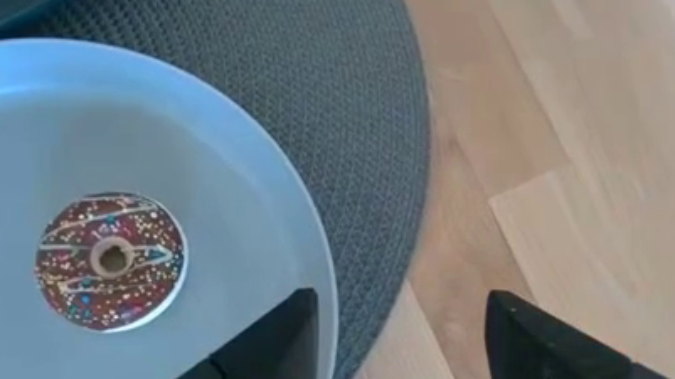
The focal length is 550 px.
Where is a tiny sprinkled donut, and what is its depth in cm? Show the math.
Location: (111, 253)
Edges: (36, 261), (186, 261)
Size in the image = 186 - 36 = 150 px
Real size ≈ 4.7 cm
Depth = focal length · real size / size in the image = 550 · 4.7 / 150 = 17.2 cm
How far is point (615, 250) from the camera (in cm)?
23.9
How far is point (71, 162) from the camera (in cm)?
20.2
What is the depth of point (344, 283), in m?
0.21
